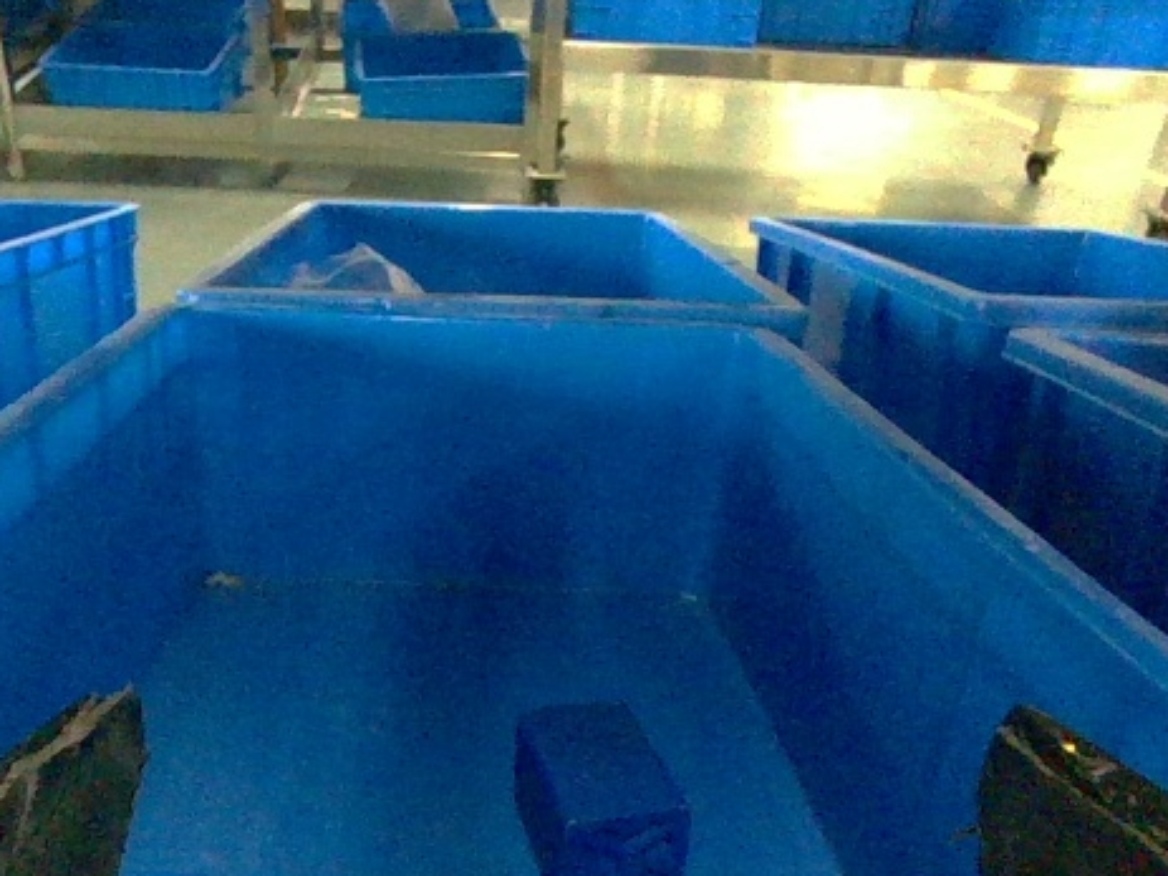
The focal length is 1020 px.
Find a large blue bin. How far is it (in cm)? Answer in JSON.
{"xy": [596, 256], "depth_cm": 95.9}
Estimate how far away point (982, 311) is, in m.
0.552
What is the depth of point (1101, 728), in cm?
23.2
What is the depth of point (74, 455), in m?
0.382
